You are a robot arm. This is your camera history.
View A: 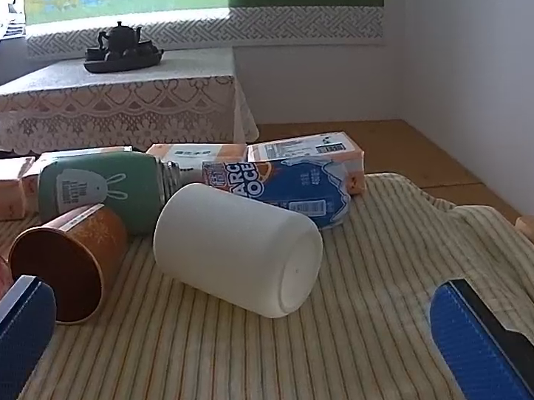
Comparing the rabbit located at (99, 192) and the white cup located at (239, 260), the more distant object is the rabbit.
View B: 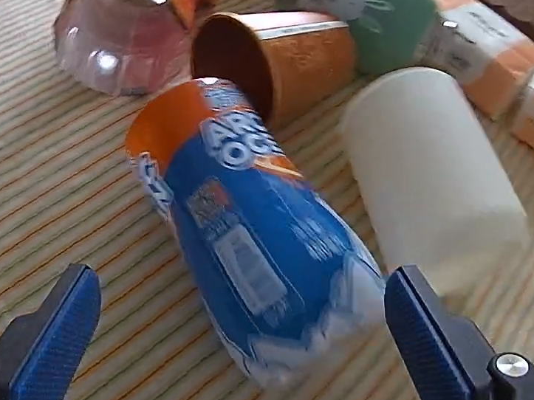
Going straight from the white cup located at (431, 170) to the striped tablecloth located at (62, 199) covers 18.3 centimetres.
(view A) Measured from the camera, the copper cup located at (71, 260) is 29.6 centimetres away.
